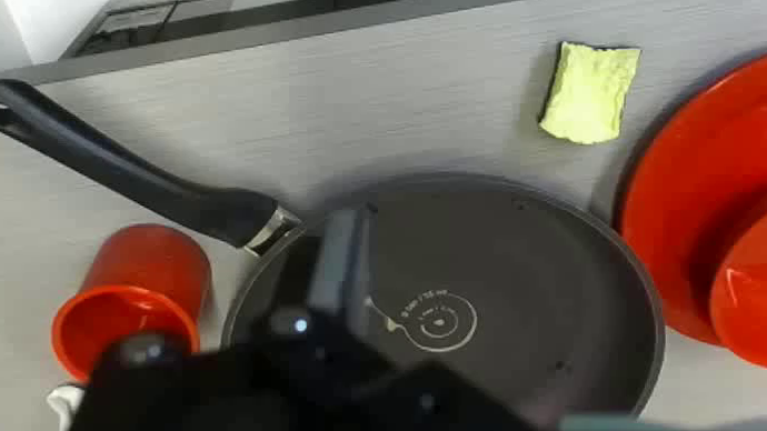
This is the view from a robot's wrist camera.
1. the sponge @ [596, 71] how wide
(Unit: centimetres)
4.8 cm
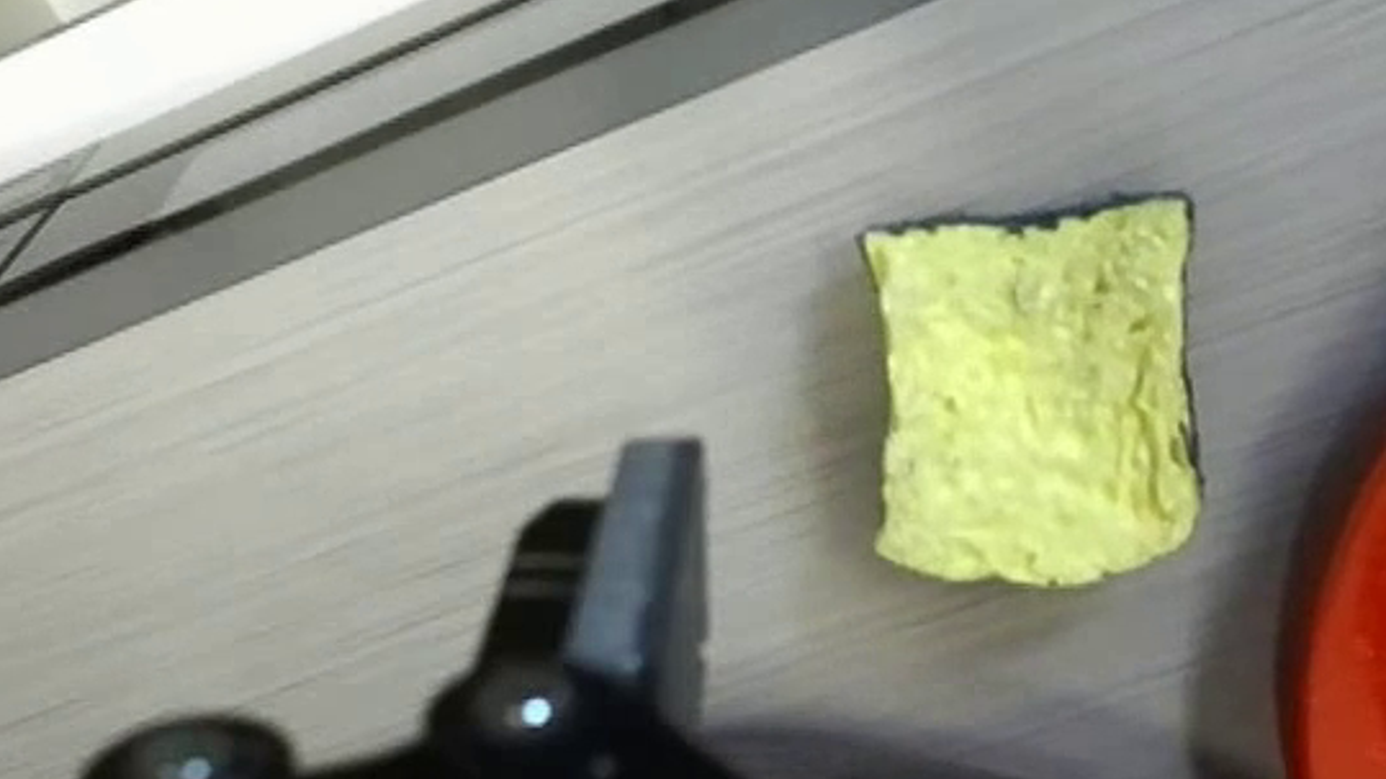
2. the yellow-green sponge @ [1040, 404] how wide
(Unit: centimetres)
4.8 cm
